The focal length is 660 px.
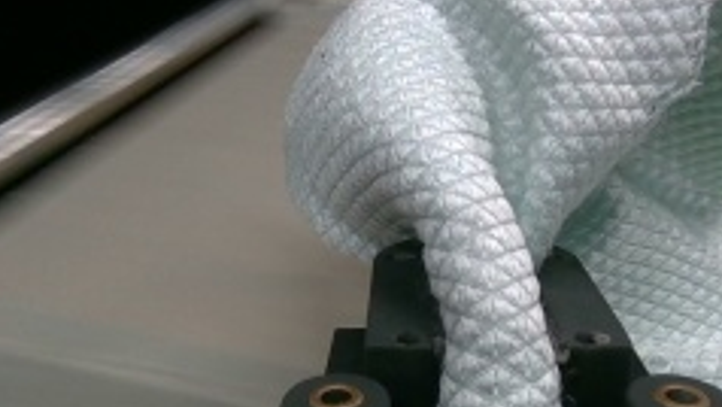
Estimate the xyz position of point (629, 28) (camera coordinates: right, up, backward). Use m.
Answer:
(0.039, 0.025, -0.095)

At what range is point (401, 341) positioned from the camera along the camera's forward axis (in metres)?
0.076

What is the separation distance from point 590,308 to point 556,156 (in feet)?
0.073

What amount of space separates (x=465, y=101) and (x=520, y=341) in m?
0.036

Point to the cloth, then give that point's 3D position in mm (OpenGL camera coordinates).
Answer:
(505, 171), at (21, 4, -94)

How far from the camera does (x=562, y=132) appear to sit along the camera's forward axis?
0.091 m

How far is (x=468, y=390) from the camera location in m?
0.071

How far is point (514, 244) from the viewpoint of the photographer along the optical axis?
0.082m

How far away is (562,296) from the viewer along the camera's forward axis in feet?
0.279

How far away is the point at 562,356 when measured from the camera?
7.3 cm

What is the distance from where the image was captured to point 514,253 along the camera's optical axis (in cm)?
8.1

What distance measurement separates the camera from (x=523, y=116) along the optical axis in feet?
0.305

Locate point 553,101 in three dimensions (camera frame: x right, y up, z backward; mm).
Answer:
(27, 14, -91)

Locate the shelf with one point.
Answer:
(125, 247)
